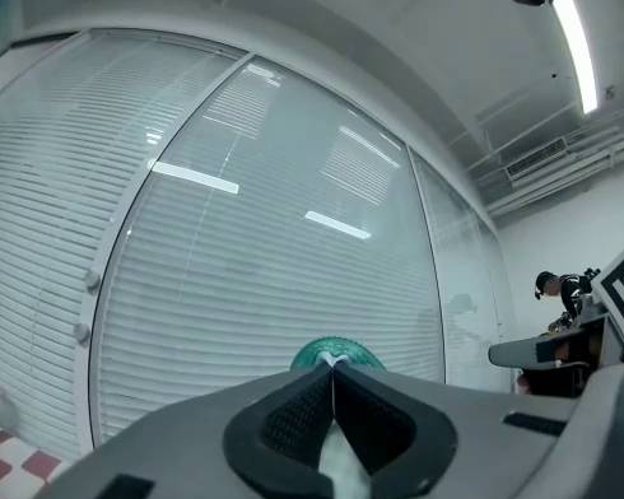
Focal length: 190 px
Compared to the point at (399, 162), how much farther from the lens is the point at (465, 220) in cm?
31.1 centimetres
Is the teal pencil pouch at (326, 351) more remote from the camera than the point at (424, 178)?
no
How much more distant from the viewpoint is the point at (359, 139) than the point at (167, 257) in cm?
51.1 centimetres
How far is the point at (465, 220) to the teal pencil pouch at (326, 351) in cm?
174.5 centimetres
Checking: how far is the point at (428, 147) from my camera right now in cm?
141.9 centimetres
what depth is the point at (312, 247) at
[cm]
52.1 centimetres
